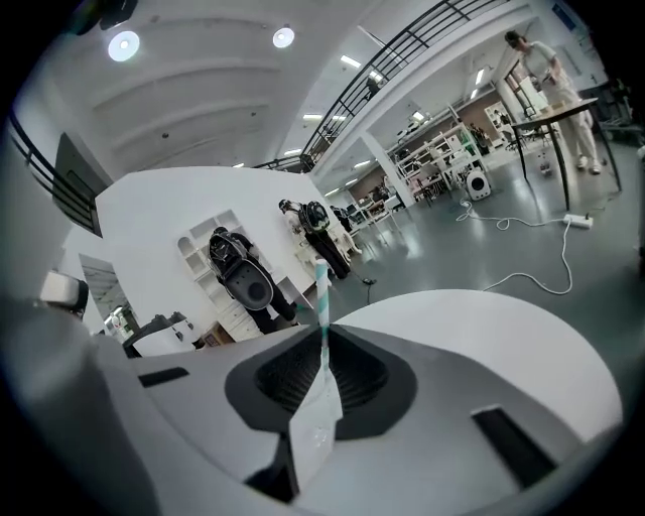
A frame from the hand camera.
Question: Guess how far the spot at (256, 195) is from the lens.
Answer: approximately 2.70 meters

Question: Tell me the distance between the camera and the spot at (215, 304).
Answer: approximately 1.87 meters

Question: What is the true 3D distance from the spot at (215, 304) to the spot at (381, 272)?
Answer: approximately 2.43 meters

Question: please estimate depth for the spot at (355, 147)
Answer: approximately 4.54 meters

Question: Does the spot at (381, 272) appear deeper in the image than the spot at (287, 242)?
Answer: no

